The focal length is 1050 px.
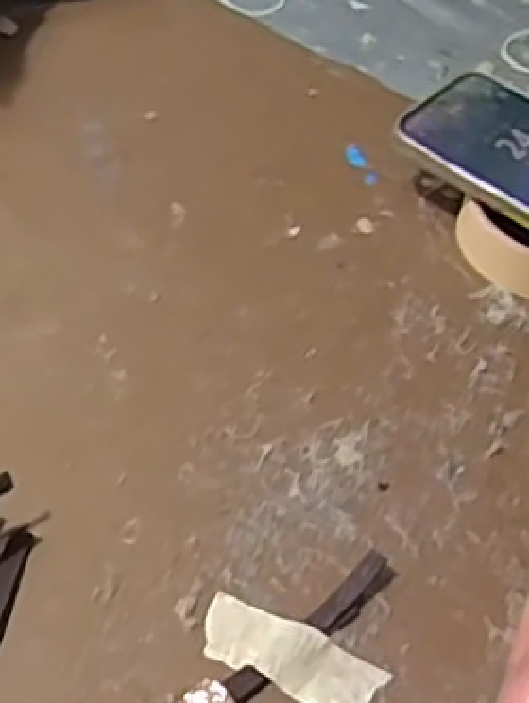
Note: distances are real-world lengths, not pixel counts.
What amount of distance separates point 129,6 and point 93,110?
0.330 ft

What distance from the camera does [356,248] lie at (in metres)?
0.503

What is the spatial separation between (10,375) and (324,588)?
0.153 m

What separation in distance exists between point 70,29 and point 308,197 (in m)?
0.189

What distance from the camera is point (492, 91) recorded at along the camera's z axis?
0.532 metres

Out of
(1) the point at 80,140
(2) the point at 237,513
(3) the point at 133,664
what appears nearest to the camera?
(3) the point at 133,664

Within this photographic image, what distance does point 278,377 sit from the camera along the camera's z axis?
442 mm

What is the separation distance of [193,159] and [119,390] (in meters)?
0.159

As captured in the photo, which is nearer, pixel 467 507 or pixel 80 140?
pixel 467 507

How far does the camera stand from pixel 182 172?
529 millimetres

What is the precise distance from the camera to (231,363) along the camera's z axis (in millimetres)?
447

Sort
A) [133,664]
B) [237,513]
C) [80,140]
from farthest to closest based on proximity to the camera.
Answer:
[80,140] → [237,513] → [133,664]

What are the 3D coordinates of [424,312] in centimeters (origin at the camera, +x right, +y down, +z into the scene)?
(7.1, -1.7, 47.8)

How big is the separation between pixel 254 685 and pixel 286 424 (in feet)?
0.383

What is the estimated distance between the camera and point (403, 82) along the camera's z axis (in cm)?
60.8

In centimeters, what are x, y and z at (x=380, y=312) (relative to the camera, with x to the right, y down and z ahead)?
(5.1, -1.7, 47.7)

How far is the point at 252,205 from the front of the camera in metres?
0.521

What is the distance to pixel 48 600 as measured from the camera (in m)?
0.361

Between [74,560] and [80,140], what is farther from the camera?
[80,140]

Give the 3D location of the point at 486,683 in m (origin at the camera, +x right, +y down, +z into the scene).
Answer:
(0.075, 0.112, 0.358)

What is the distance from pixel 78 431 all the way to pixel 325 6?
1.210 feet

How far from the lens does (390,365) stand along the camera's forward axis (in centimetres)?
45.2
